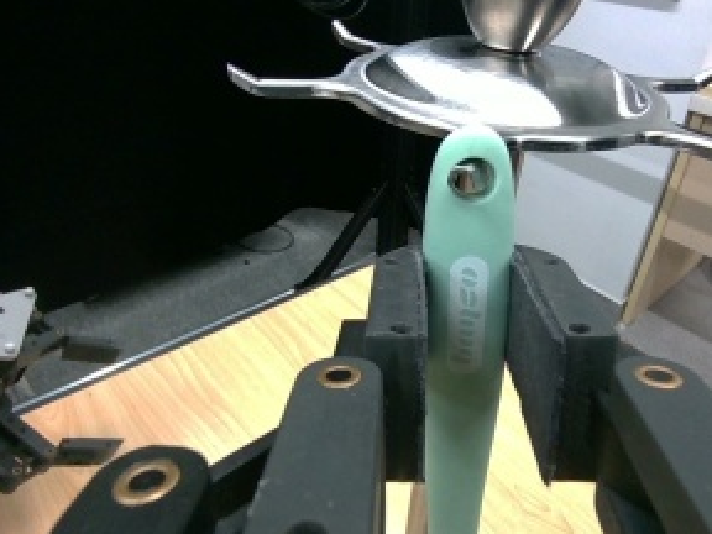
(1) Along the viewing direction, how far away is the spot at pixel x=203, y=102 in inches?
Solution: About 61.9 inches
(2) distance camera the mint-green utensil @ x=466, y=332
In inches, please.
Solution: About 4.2 inches
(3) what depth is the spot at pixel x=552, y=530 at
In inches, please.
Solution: About 17.3 inches
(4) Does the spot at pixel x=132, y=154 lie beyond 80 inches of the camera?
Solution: No
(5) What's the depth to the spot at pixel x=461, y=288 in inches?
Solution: About 3.9 inches
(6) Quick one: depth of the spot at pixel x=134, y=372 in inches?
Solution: About 23.5 inches
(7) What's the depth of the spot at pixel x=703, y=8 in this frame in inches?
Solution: About 43.8 inches
